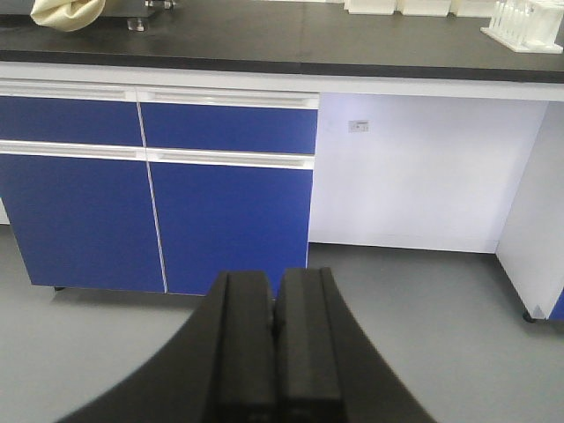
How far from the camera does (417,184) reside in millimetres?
1369

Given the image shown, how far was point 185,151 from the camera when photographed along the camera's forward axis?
99.7cm

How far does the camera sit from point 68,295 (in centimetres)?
130.6

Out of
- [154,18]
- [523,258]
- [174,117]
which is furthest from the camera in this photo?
[523,258]

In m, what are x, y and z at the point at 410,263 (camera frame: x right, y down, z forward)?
(0.447, 0.234, 1.420)

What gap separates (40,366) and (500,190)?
1.381 m

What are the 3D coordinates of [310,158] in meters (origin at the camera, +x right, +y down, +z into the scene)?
(0.086, -0.077, 0.981)

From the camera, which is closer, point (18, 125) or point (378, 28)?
point (18, 125)

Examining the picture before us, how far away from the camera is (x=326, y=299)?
99 millimetres

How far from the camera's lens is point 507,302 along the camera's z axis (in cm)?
127.9

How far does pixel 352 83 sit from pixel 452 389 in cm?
75.7

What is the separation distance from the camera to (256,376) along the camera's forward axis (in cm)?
7.8

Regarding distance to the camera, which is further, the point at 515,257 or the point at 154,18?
the point at 515,257

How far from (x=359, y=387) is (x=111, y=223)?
44.42 inches

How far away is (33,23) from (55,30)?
107 millimetres

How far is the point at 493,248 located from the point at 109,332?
1232mm

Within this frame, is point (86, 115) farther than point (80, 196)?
No

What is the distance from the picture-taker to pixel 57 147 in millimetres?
1013

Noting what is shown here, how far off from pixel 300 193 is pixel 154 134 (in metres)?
0.361

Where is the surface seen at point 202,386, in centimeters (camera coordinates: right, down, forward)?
(-1.1, 3.1, 6.9)

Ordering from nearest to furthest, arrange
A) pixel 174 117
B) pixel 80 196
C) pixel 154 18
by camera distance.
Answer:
pixel 174 117
pixel 80 196
pixel 154 18

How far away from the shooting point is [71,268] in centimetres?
120.4

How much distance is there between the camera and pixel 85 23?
96.6cm
